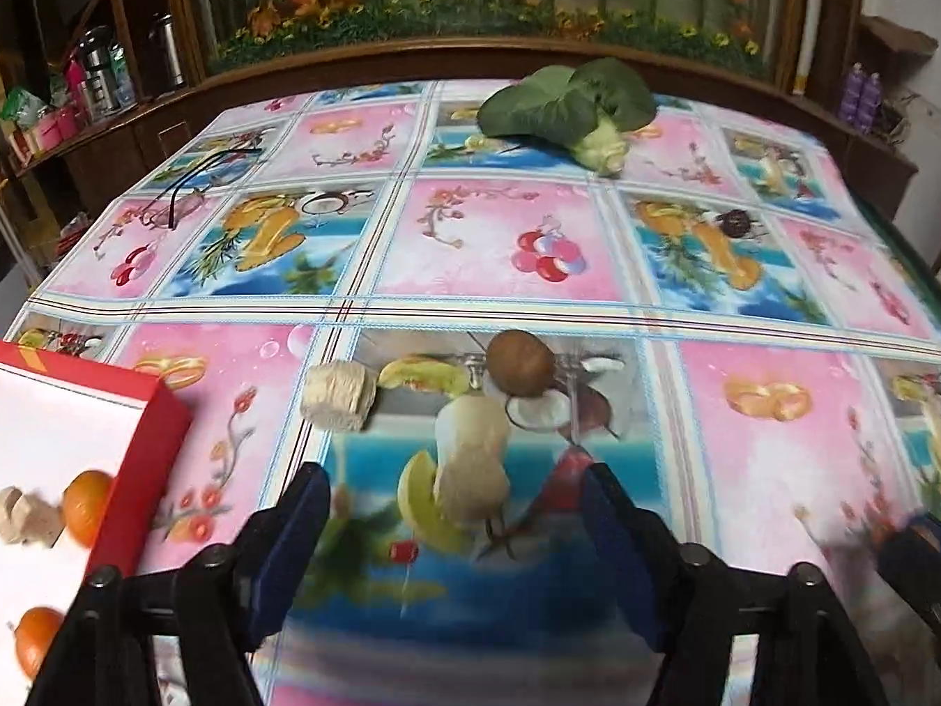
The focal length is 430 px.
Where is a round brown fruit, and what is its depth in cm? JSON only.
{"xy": [520, 364], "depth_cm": 15.1}
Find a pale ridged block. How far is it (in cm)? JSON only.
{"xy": [339, 398], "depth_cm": 14.4}
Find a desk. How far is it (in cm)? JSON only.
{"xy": [495, 247], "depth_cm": 22.9}
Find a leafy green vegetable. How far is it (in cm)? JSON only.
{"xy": [567, 111], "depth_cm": 27.2}
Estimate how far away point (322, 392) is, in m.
0.144
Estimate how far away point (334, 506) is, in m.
0.138
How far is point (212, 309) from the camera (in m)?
0.207
